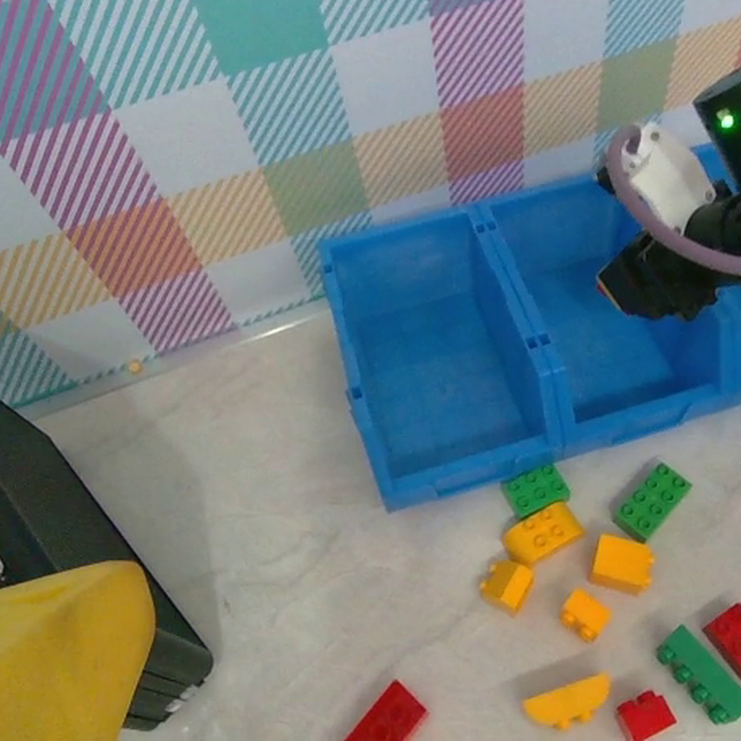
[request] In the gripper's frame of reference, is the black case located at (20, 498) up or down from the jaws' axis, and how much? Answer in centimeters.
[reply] Down 16.5 centimeters.
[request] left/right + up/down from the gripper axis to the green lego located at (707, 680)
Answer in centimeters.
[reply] Right 17.0 centimeters and down 31.9 centimeters.
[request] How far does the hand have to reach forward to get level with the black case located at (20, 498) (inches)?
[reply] About 9.0 inches.
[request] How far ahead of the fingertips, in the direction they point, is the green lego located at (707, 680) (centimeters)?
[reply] About 22.3 centimeters.
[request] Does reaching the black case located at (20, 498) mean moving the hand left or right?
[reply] Left.
